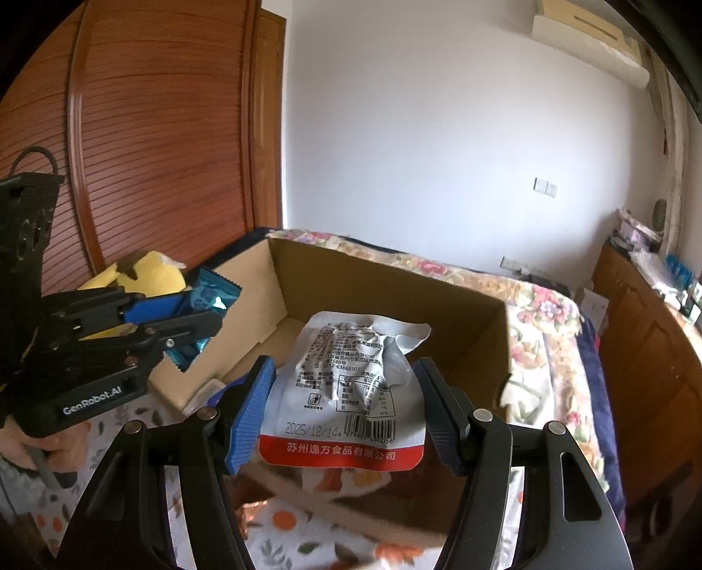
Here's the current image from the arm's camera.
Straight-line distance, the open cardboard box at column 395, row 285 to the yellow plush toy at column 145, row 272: 22.4 in.
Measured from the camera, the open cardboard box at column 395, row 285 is 11.5 in away.
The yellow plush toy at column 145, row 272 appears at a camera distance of 20.2 in.
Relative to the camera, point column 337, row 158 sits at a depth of 70.8 in.
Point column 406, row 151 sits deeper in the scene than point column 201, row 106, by 35.7 in.
